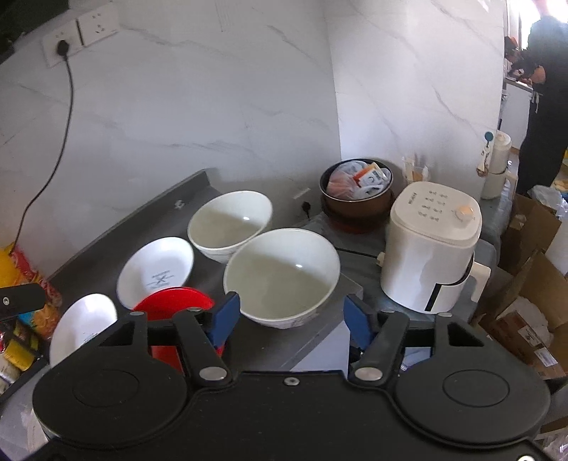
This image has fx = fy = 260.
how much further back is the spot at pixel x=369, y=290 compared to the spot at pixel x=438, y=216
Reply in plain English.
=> Approximately 19.8 centimeters.
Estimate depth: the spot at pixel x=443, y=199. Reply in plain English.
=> The spot at pixel x=443, y=199 sits about 50.6 centimeters away.
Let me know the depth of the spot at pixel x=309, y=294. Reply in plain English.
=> Looks like 37.6 centimeters.
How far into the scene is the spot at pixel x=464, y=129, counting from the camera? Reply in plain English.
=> That's 59.3 centimeters.
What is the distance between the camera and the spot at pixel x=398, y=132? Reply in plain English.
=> That's 78.6 centimeters.
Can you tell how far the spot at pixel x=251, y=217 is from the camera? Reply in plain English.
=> I'd say 50.2 centimeters.
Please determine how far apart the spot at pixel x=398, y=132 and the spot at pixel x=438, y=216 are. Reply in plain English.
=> approx 44.3 centimeters
